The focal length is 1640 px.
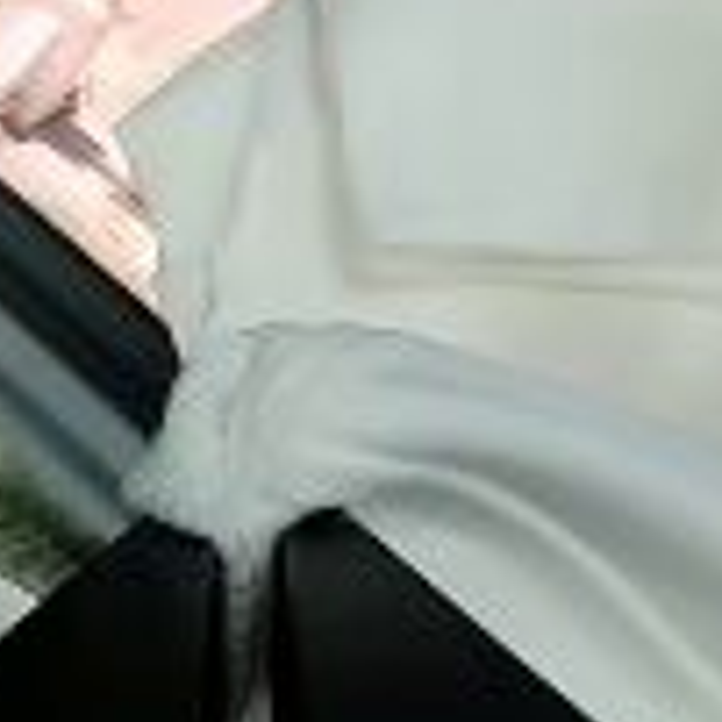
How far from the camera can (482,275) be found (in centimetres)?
45.4

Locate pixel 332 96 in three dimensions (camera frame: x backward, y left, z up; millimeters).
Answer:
(-473, 8, 77)

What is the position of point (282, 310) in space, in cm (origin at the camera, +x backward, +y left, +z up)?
(-47.1, 2.3, 1.4)

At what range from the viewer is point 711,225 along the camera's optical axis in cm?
43.6

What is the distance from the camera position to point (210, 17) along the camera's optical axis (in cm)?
49.7

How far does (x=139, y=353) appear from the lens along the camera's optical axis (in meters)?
0.497

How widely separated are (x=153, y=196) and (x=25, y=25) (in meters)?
0.081

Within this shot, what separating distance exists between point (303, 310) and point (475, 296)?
0.050 metres

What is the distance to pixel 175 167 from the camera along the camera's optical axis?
1.619 ft

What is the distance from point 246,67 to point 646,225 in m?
0.131

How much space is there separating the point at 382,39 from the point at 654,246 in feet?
0.322

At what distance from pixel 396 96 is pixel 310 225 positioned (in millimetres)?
44

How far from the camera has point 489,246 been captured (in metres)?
0.449

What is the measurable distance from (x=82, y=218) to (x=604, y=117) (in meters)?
0.166

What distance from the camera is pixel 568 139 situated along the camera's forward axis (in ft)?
1.478

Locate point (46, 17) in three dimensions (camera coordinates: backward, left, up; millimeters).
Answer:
(-521, 102, 111)

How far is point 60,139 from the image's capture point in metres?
0.515

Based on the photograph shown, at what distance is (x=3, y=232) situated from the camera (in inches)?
20.50
